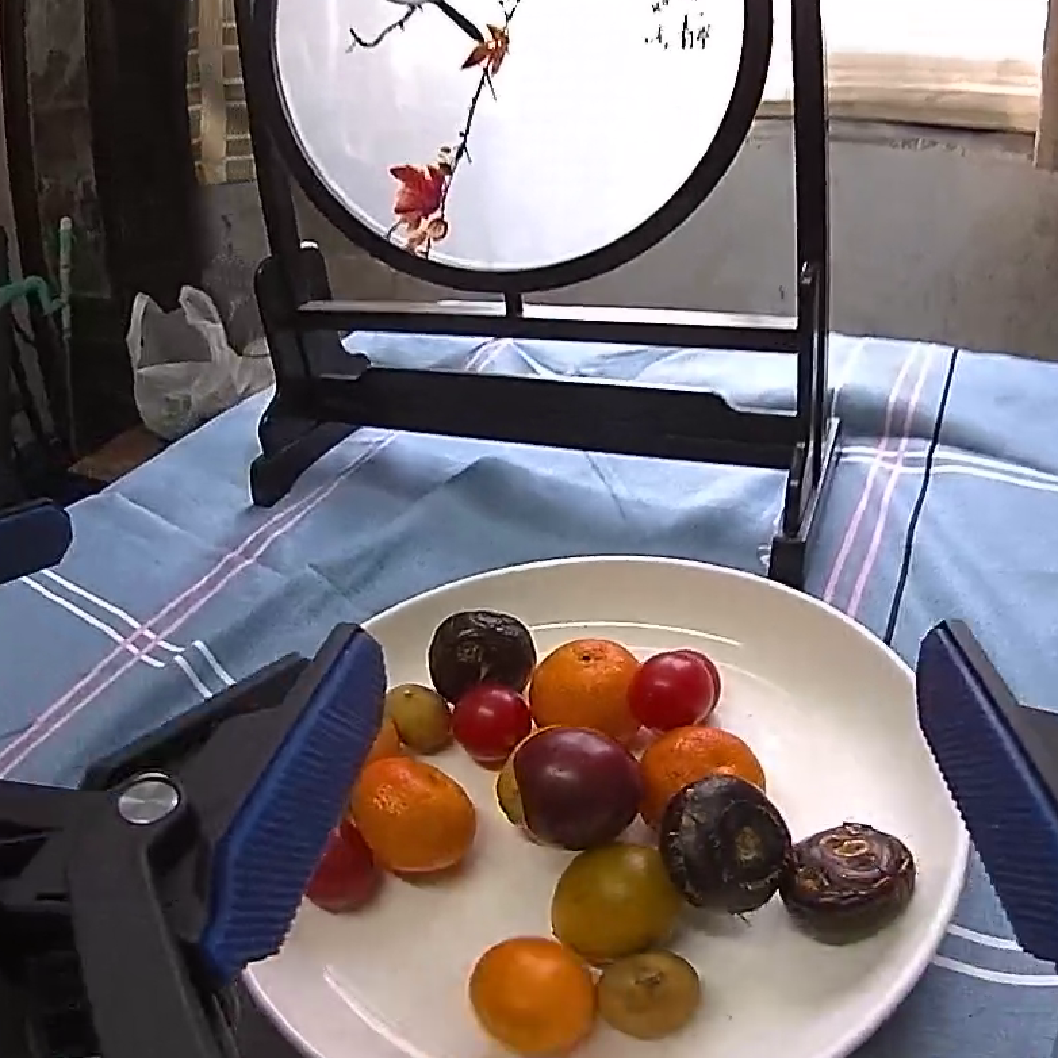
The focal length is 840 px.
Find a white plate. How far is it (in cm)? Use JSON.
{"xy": [365, 992], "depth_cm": 20.1}
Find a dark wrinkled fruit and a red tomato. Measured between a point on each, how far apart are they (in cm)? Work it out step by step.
Dark wrinkled fruit: pixel (727, 844), depth: about 21.1 cm
Red tomato: pixel (674, 686), depth: about 27.7 cm
Gap in the image plane: about 3.0 cm
Depth gap = 27.7 - 21.1 = 6.6 cm
Distance = sqrt(gap in the image plane^2 + depth gap^2) = sqrt(3.0^2 + 6.6^2) = 7.2 cm
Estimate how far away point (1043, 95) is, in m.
0.781
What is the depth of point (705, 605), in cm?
34.9
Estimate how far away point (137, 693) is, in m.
0.312
